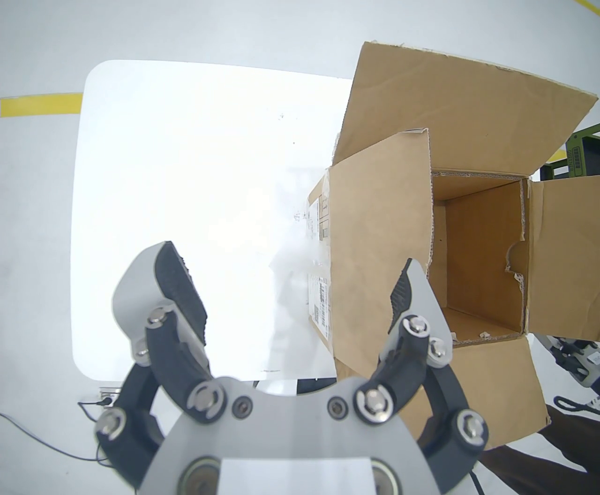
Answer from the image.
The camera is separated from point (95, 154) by 15.2 inches.
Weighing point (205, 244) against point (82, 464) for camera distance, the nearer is point (205, 244).
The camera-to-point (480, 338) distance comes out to 11.7 inches.
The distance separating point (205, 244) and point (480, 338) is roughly 18.0 inches.
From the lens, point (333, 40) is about 42.0 inches away.
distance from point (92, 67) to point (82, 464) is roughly 71.5 inches
